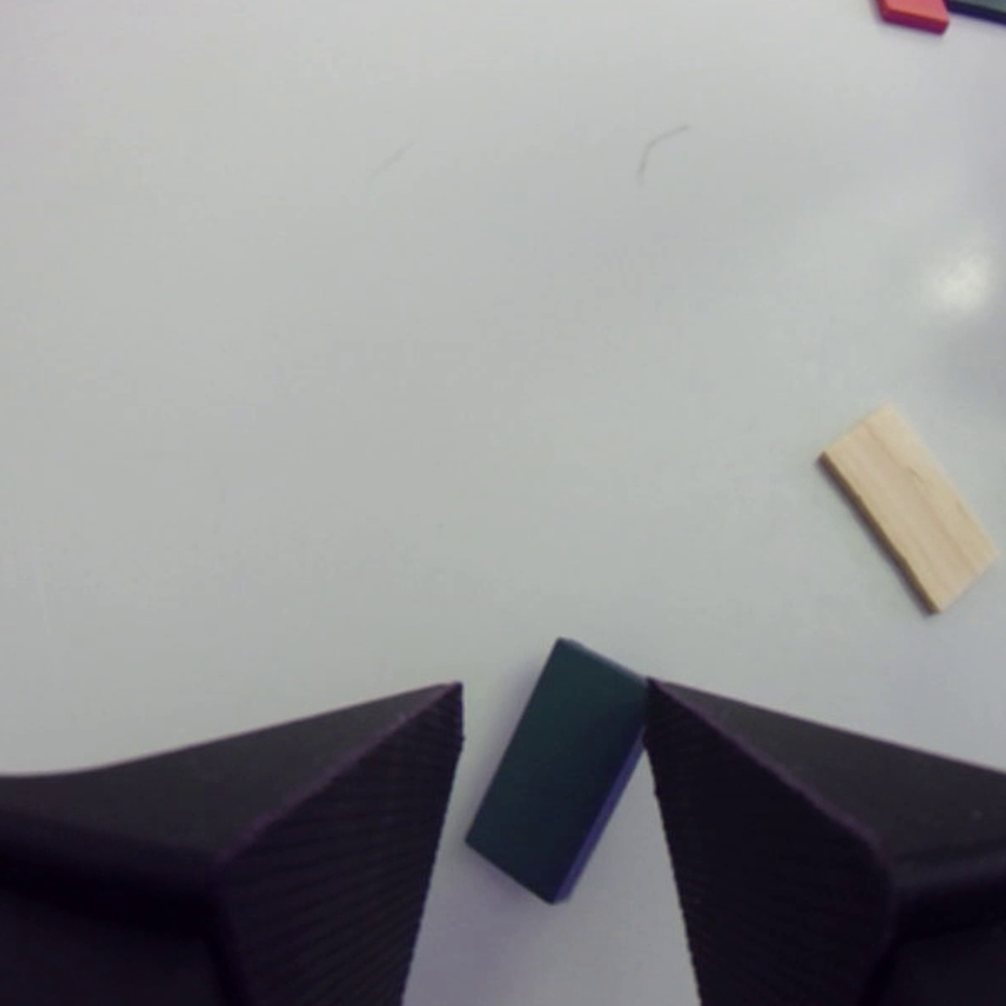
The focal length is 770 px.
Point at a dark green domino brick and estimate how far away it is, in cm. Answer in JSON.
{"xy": [561, 768], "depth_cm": 12.9}
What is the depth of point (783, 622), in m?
0.139
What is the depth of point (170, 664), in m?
0.144
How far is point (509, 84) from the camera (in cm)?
17.6
